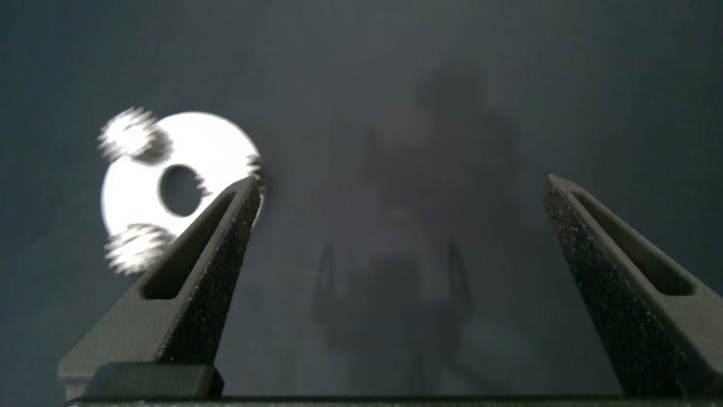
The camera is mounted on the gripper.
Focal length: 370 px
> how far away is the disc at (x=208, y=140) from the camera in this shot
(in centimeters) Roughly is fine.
33
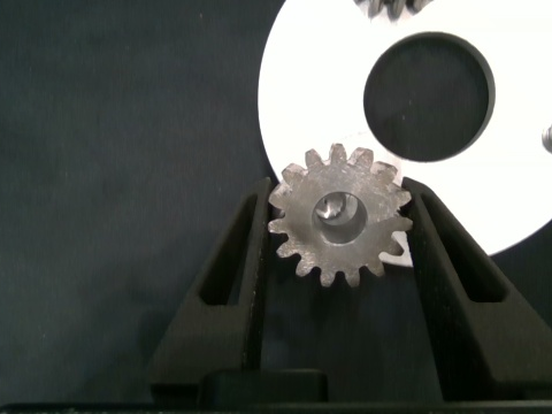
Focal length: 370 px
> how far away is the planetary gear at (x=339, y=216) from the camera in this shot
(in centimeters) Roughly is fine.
11
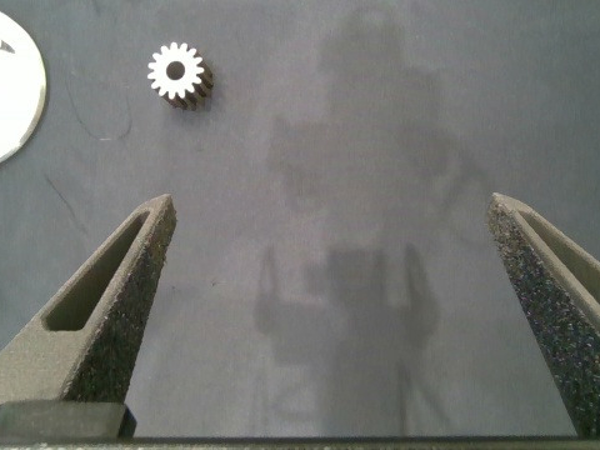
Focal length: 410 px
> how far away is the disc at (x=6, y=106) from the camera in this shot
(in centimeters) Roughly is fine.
32
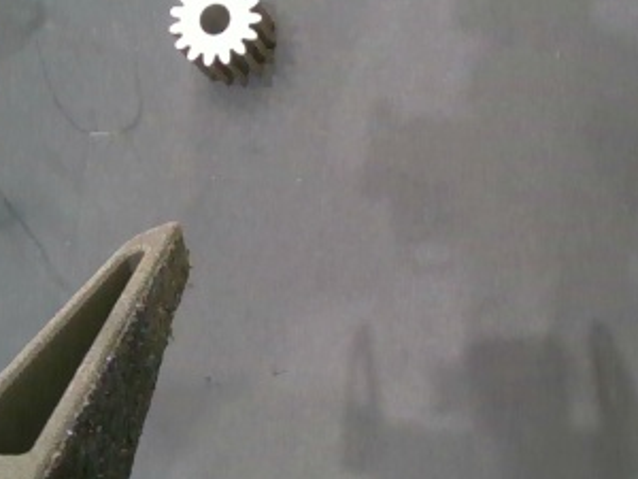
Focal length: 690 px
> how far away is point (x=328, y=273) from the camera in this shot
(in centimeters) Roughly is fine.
32
